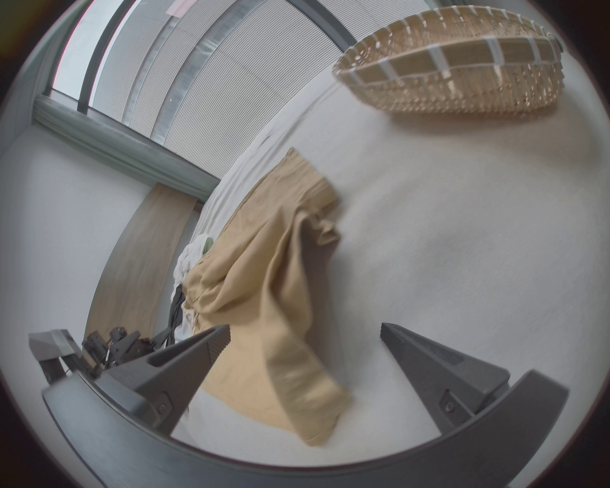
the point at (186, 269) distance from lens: 20 in
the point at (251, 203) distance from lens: 13 in
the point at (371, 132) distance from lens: 6 in
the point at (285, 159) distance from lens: 12 in
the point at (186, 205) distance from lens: 46 in
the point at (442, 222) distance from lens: 3 in
